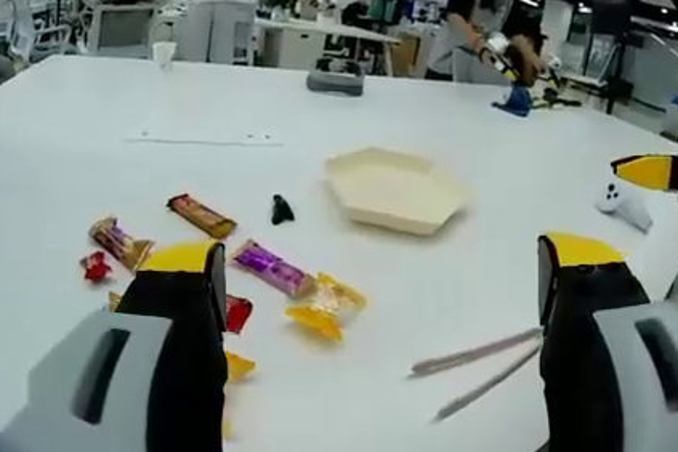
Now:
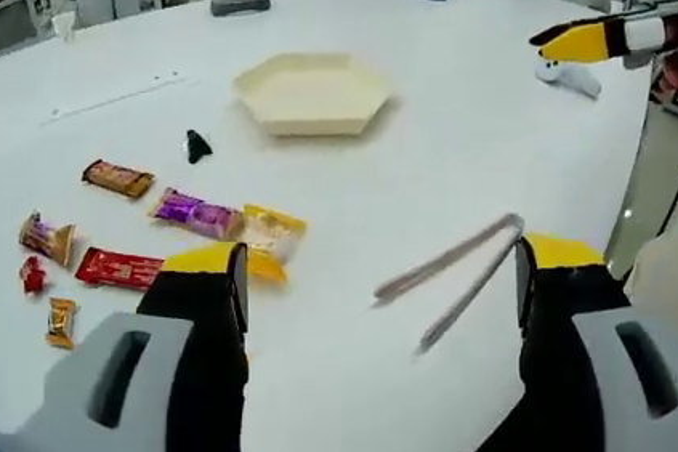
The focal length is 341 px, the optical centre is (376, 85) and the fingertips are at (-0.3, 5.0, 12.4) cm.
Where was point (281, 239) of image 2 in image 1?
[345, 308]
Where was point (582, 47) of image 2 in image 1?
[648, 175]
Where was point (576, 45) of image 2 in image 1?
[643, 173]
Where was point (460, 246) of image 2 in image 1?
[490, 345]
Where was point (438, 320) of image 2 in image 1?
[457, 398]
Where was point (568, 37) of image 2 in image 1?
[638, 164]
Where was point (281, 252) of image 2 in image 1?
[343, 317]
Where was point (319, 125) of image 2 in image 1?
[395, 221]
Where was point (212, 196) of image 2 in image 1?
[290, 257]
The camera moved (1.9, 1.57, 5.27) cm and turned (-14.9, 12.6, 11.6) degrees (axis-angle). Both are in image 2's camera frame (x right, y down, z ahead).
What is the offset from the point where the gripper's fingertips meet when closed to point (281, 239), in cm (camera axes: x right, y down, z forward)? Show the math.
In image 1: (345, 308)
Lens distortion: too large to triangulate
Depth ≈ 22.7 cm
Right of the camera ≈ -7.1 cm
Down from the camera ≈ 11.4 cm
Offset = (right, down, depth) - fingertips = (-7.1, 11.4, 22.7) - (-0.3, 5.0, 12.4) = (-6.8, 6.4, 10.3) cm
Between the fingers? no
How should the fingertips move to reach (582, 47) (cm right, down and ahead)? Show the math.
In image 1: (648, 175)
Lens distortion: too large to triangulate
Depth ≈ 22.2 cm
Right of the camera ≈ 15.5 cm
Down from the camera ≈ -2.9 cm
Offset = (right, down, depth) - fingertips = (15.5, -2.9, 22.2) - (-0.3, 5.0, 12.4) = (15.8, -7.9, 9.8) cm
Between the fingers? no
